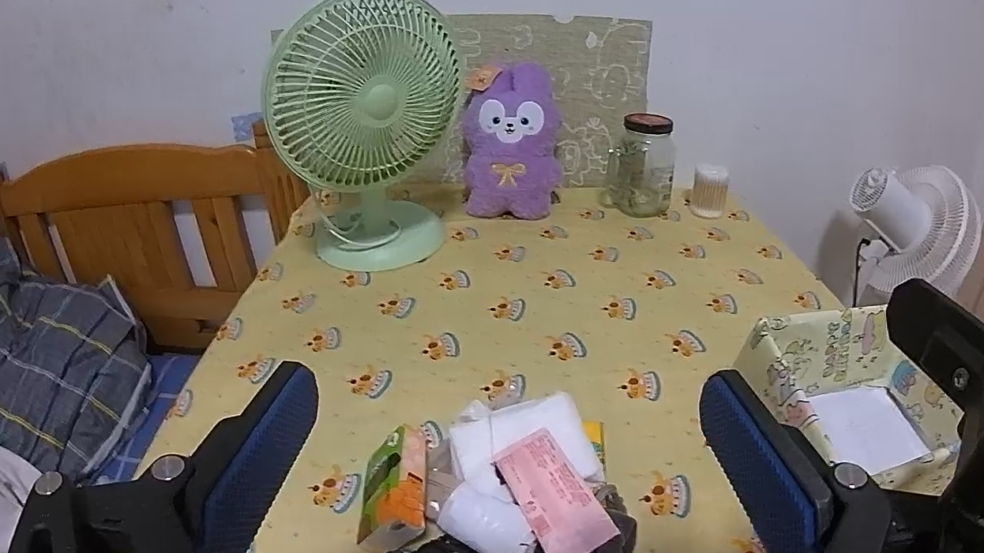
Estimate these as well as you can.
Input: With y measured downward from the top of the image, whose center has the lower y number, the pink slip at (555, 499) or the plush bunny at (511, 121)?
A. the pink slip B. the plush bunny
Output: B
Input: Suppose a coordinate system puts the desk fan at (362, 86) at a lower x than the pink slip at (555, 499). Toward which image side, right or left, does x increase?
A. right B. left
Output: A
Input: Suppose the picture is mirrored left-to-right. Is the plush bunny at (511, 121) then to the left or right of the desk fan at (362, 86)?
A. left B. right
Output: A
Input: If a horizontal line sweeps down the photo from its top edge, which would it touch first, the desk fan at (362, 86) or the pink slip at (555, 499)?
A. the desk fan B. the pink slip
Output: A
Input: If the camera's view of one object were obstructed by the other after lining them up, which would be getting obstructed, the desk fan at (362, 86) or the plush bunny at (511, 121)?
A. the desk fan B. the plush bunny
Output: B
